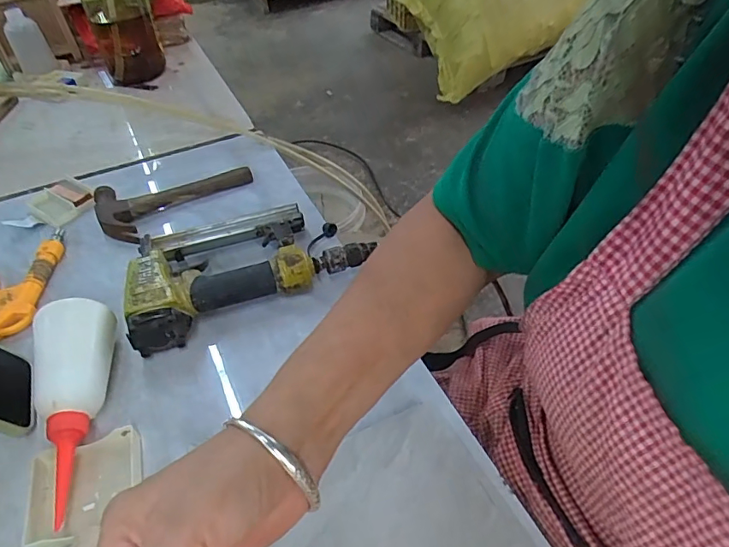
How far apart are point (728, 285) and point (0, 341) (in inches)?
21.51

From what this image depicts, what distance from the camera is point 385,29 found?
8.755ft

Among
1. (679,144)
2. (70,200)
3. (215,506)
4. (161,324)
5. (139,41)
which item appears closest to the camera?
(215,506)

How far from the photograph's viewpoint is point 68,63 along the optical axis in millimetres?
867

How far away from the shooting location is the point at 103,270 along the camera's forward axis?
1.690 ft

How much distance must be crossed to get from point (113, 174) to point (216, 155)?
142 millimetres

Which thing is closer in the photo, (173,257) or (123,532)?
(123,532)

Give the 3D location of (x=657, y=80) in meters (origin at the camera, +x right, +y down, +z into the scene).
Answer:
(0.119, -0.079, 0.212)

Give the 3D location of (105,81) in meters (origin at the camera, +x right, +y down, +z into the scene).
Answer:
(-0.463, -0.340, 0.848)

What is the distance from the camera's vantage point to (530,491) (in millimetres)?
340

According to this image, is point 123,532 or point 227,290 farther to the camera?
point 227,290

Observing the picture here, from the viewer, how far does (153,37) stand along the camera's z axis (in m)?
0.821

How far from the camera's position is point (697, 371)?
0.205 metres

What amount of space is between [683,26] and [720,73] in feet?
0.079

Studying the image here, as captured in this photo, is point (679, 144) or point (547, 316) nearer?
point (679, 144)

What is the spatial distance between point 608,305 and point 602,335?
1.4 centimetres

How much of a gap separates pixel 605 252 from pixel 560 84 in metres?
0.084

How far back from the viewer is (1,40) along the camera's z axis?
85.5cm

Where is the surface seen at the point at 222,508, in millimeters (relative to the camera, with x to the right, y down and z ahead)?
(-54, 89, 178)

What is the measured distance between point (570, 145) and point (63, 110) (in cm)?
79.4

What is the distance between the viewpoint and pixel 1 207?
589mm

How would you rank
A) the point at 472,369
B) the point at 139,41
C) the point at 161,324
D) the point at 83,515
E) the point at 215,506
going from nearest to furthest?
the point at 215,506, the point at 83,515, the point at 161,324, the point at 472,369, the point at 139,41

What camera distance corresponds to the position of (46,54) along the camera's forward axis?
2.727 ft
